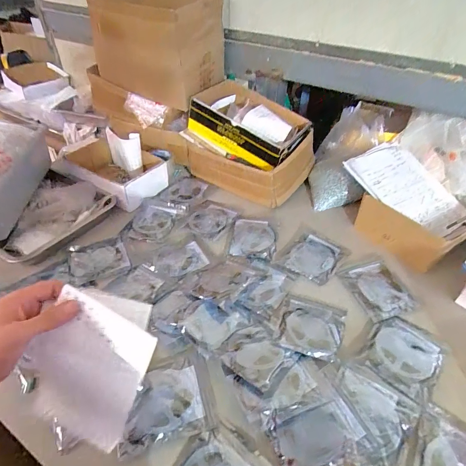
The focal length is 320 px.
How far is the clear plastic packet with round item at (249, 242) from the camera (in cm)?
79.5
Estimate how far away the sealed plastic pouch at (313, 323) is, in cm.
60.4
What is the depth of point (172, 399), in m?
0.505
